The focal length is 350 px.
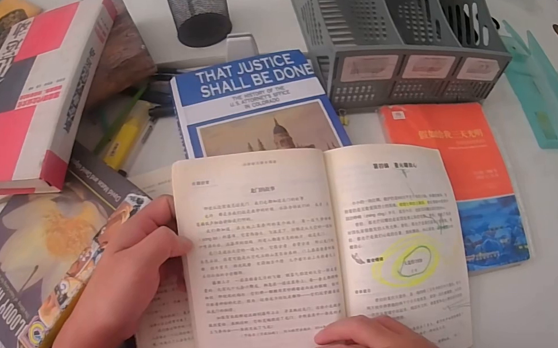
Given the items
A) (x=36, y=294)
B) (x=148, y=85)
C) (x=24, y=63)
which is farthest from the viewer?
(x=148, y=85)

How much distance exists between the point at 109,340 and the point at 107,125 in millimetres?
293

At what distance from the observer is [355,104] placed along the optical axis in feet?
1.342

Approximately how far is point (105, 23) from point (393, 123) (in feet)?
1.246

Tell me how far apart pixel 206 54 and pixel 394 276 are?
38.3cm

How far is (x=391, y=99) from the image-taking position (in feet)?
1.354

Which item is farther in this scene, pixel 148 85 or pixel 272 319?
pixel 148 85

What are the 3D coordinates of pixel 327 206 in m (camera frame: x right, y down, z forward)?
(0.042, 0.028, 0.306)

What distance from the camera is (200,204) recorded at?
11.37 inches

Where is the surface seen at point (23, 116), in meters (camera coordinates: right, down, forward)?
(-0.275, -0.075, 0.309)

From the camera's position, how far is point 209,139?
36.0 centimetres

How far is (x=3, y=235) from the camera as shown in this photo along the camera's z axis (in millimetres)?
288

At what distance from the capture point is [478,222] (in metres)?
0.348

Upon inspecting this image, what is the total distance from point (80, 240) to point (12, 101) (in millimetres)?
203

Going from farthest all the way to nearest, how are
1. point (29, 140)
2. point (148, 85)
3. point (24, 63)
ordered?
point (148, 85) > point (24, 63) > point (29, 140)

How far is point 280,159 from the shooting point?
0.985 feet

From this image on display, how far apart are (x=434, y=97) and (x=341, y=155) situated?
0.190m

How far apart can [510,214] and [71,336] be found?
1.524 ft

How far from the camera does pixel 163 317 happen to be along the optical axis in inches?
11.70

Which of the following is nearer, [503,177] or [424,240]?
[424,240]

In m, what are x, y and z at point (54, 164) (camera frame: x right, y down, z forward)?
(-0.216, -0.016, 0.293)

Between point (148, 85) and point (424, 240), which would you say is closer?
point (424, 240)

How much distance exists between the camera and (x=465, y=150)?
0.390m
